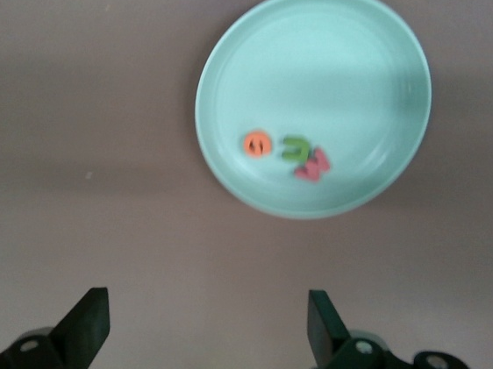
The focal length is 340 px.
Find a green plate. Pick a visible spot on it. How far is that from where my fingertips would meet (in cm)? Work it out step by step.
Where the fingertips would meet: at (211, 297), depth ≈ 16.4 cm
Green plate: at (336, 67), depth ≈ 28.9 cm
Ahead = object depth - fingertip depth = 28.9 - 16.4 = 12.5 cm
Right of the fingertips ≈ 9.9 cm
Down from the fingertips ≈ -15.1 cm
Straight-line distance = sqrt(ahead^2 + right^2 + down^2) = sqrt(12.5^2 + 9.9^2 + (-15.1)^2) = 22.0 cm
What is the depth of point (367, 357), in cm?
9.9
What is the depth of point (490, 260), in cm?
37.1
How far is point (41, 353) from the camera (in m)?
0.102
